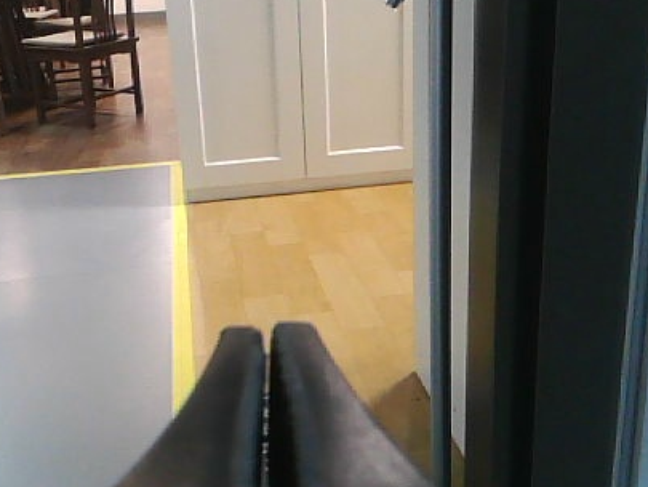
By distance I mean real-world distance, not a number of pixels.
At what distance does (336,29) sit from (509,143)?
221.5 centimetres

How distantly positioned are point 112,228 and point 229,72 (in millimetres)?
618

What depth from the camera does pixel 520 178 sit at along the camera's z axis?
327 millimetres

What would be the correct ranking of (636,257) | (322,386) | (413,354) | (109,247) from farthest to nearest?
1. (109,247)
2. (413,354)
3. (636,257)
4. (322,386)

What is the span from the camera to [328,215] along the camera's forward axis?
7.990 feet

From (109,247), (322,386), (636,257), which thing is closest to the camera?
(322,386)

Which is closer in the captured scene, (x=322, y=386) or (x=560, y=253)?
(x=322, y=386)

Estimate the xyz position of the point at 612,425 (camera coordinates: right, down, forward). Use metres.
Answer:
(0.111, 0.070, 0.323)

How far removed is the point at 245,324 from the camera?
74.92 inches

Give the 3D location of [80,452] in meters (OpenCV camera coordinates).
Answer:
(-0.488, 0.418, 1.580)

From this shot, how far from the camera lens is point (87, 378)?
1.77 m

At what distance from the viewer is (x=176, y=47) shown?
2374 mm

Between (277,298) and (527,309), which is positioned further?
(277,298)

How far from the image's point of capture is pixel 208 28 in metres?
2.37

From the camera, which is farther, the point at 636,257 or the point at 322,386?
the point at 636,257

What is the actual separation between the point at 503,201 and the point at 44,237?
2.29 metres

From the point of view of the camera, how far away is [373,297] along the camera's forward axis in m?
1.98

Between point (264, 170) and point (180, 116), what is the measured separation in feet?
1.08

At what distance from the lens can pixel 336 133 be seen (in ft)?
8.40

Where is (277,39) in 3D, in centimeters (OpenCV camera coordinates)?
(-14.5, -63.8, 242.4)

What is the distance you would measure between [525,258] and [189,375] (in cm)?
150.7

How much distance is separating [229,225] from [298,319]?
610 mm

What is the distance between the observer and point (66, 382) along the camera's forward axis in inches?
69.63
